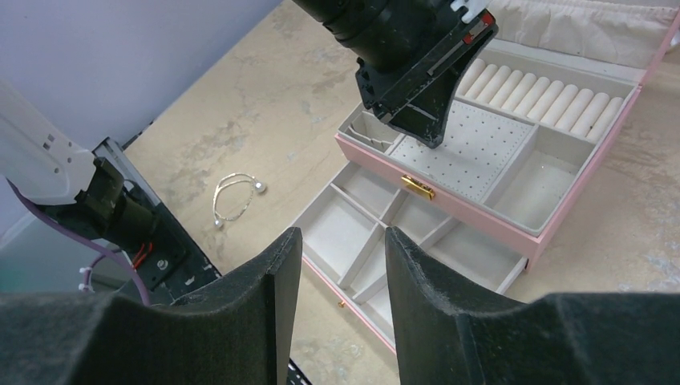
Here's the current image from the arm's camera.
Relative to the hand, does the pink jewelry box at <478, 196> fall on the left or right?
In the photo, the pink jewelry box is found to the right of the gripper.
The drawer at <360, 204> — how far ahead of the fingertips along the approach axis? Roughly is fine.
The fingertips would come level with the drawer at <360, 204> after a forward move of 17 centimetres.
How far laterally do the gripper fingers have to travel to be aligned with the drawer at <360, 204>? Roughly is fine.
The lateral move that lines the hand up with the drawer at <360, 204> is 2 centimetres right.
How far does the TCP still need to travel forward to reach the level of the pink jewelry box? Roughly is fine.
For the fingertips to be even with the pink jewelry box, the arm must advance 11 centimetres.
